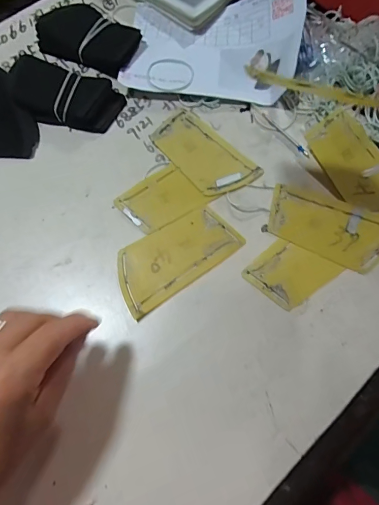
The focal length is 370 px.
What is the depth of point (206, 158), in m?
0.39
